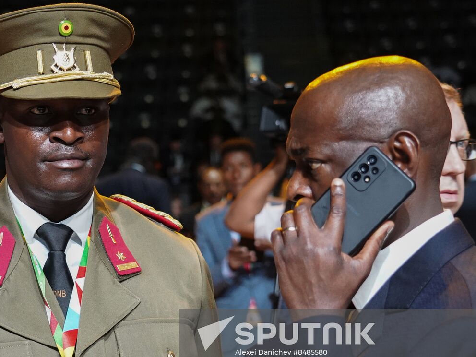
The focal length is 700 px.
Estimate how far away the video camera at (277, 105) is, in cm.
203.7
